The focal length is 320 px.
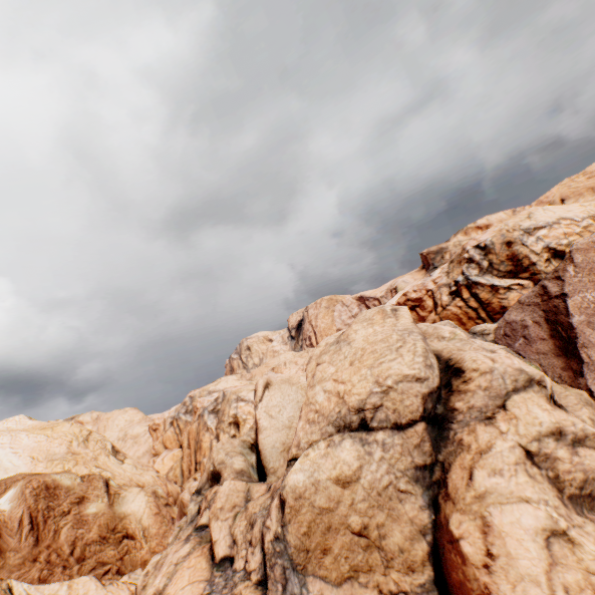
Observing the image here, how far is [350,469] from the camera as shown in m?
4.56

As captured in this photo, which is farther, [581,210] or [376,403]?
[581,210]

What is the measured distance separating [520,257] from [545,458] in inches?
2262

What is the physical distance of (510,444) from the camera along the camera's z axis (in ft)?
12.0

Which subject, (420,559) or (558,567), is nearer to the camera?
(558,567)

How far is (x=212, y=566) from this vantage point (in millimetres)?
5640

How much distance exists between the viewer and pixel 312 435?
513 cm

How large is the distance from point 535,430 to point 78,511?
1346 inches

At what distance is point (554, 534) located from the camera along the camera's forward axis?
3018mm

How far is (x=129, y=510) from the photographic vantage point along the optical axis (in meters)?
28.9

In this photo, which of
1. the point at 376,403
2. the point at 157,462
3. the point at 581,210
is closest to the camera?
the point at 376,403

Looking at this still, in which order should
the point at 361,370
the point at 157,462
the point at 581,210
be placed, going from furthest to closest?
1. the point at 157,462
2. the point at 581,210
3. the point at 361,370

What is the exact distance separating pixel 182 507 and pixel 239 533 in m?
7.87

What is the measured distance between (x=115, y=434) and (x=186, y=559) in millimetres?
82805

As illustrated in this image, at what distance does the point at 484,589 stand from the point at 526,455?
1.38m

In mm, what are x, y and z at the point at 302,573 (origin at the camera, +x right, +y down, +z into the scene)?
(68, 4005, 4543)

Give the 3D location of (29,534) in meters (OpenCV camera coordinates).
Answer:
(-19.14, 16.96, 21.95)

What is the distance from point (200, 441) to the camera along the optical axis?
50389mm

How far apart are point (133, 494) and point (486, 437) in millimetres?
36351

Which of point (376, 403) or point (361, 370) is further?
point (361, 370)

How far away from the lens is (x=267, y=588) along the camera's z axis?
4.76 meters

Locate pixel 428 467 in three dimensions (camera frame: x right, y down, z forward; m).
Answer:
(1.75, 2.28, 4.29)

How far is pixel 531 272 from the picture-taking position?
1942 inches
